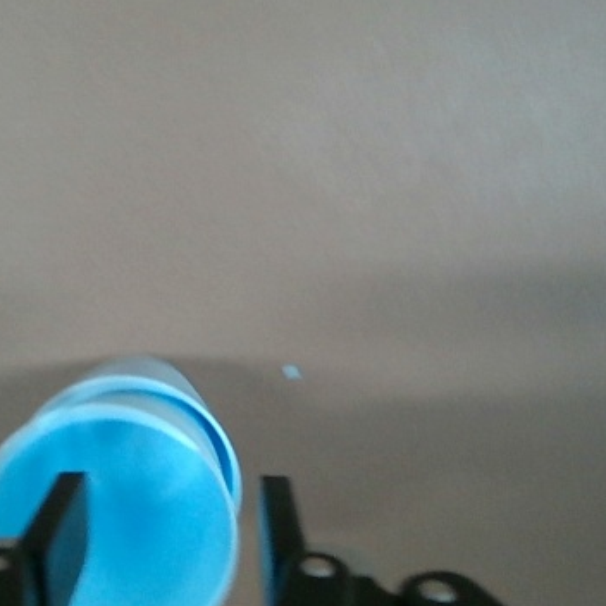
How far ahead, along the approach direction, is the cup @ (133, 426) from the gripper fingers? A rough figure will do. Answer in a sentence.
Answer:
In the gripper's forward direction, the gap from the tips to the cup @ (133, 426) measures 9 cm.
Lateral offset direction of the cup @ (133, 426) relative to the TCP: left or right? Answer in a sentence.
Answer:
The cup @ (133, 426) is positioned to the gripper's left.
